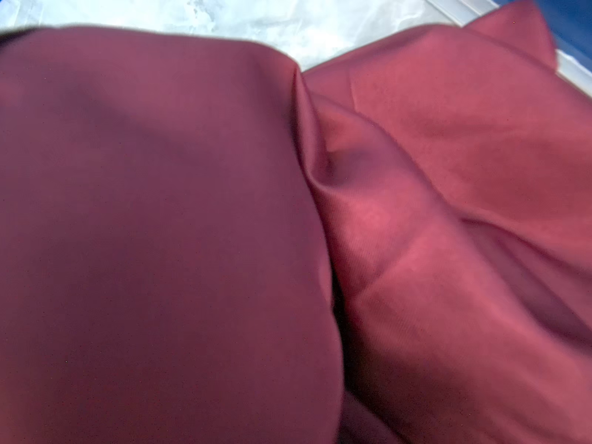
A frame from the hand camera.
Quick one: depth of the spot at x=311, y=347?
That's 2.6 in.
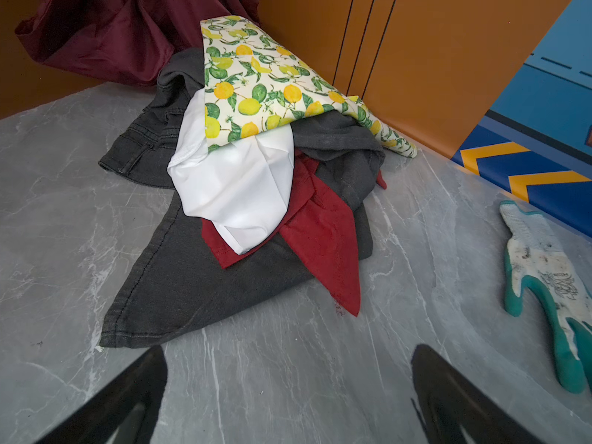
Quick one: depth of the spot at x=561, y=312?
That's 11.2 in.
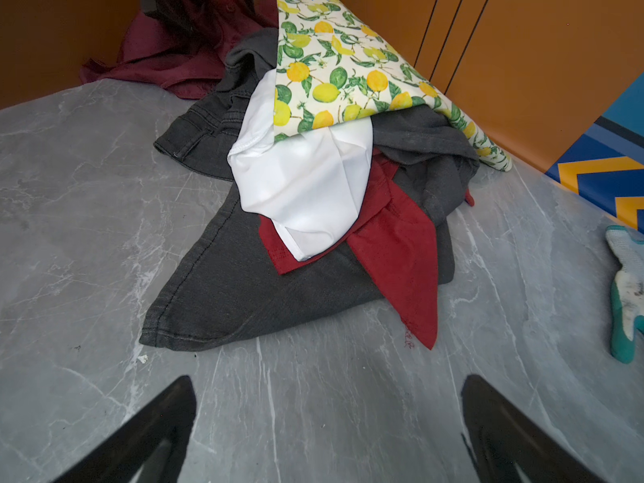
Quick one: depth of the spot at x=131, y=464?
That's 2.7 in.
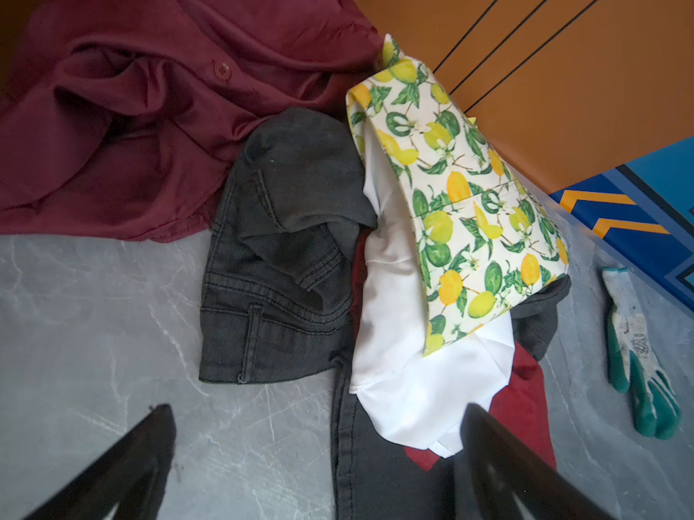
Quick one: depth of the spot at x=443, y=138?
That's 8.2 in.
